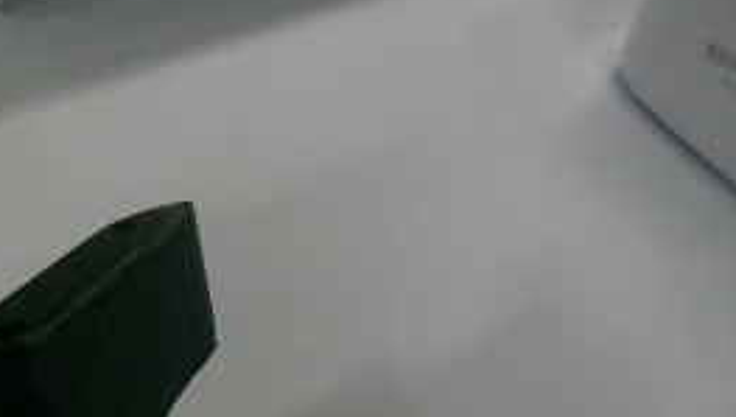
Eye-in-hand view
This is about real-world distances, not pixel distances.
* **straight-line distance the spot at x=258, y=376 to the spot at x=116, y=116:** 9.4 cm
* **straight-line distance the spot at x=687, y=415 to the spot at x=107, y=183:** 16.5 cm
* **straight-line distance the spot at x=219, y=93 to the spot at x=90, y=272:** 13.0 cm
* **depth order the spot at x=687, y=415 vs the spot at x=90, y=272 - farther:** the spot at x=687, y=415
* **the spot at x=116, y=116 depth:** 19.0 cm
